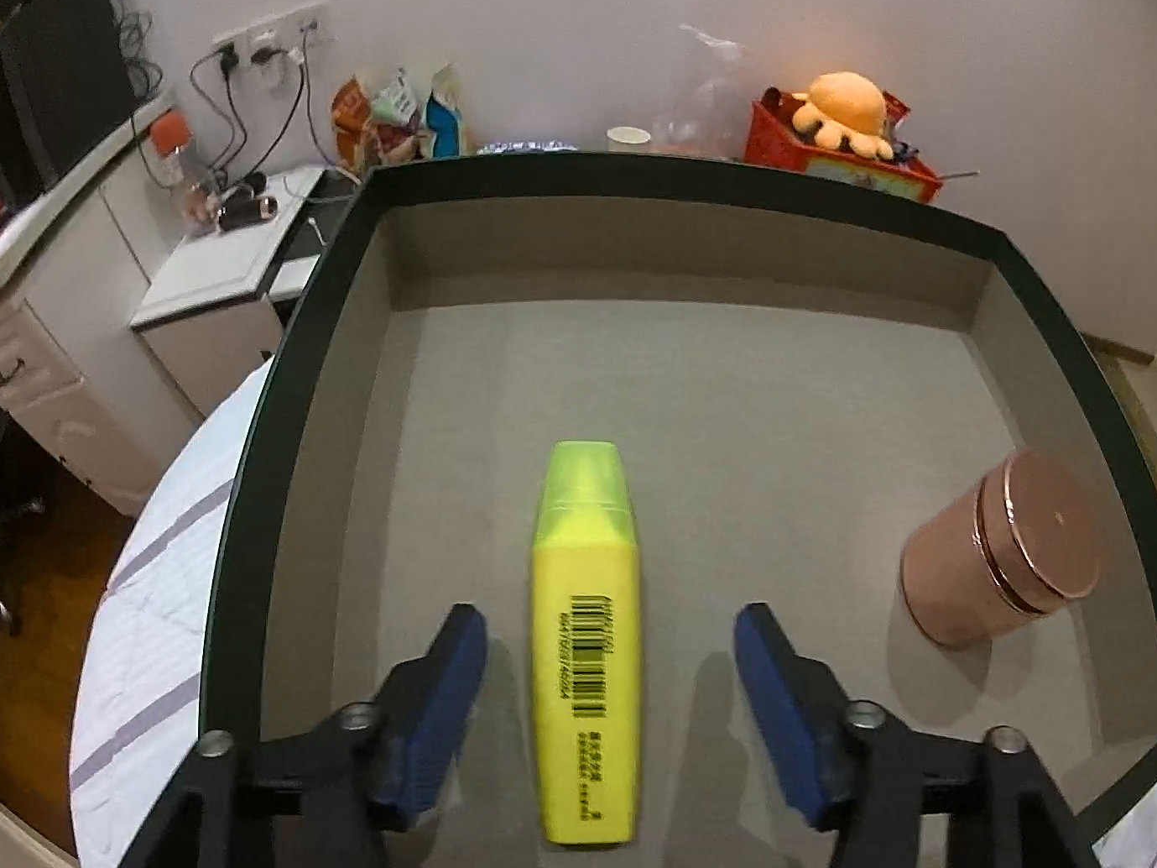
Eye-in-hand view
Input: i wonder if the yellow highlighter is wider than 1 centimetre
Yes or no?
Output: Yes
